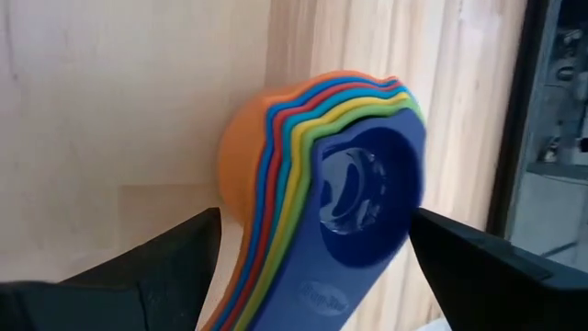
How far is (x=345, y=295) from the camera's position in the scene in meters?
0.102

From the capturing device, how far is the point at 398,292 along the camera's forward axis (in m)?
0.252

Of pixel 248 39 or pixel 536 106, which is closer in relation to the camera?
pixel 248 39

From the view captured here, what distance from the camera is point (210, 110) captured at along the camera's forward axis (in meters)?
0.141

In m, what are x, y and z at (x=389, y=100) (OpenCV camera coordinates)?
(0.035, -0.024, 0.106)

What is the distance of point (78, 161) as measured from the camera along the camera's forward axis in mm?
116

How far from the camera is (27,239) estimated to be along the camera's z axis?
111 mm

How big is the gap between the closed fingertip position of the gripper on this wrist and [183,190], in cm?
6.9

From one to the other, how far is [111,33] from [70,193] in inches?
2.53

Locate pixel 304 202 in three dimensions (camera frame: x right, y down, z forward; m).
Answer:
(0.004, 0.010, 0.087)

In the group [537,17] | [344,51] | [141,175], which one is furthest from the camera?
[537,17]

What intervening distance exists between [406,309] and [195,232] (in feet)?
0.806

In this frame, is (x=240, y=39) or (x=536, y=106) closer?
(x=240, y=39)

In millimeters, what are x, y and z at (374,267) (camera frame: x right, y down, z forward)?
(29, 35, 105)

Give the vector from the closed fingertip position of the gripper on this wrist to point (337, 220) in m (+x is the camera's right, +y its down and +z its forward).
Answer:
(0.007, 0.002, 0.007)

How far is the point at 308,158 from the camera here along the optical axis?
0.285 feet

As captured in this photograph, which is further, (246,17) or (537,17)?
(537,17)

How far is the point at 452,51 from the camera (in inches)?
9.32

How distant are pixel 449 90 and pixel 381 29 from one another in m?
0.092

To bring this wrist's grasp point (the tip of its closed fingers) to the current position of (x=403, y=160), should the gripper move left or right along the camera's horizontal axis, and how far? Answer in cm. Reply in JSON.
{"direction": "right", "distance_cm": 3.2}

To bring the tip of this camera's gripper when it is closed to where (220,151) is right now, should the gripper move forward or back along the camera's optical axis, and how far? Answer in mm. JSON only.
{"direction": "forward", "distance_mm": 37}

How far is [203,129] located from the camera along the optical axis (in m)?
0.140

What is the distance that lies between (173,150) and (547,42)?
356 mm

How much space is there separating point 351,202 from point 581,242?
4.353m

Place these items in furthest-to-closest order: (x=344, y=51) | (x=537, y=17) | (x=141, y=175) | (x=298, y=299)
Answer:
(x=537, y=17)
(x=344, y=51)
(x=141, y=175)
(x=298, y=299)

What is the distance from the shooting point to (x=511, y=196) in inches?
11.94

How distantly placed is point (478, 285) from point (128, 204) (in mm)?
130
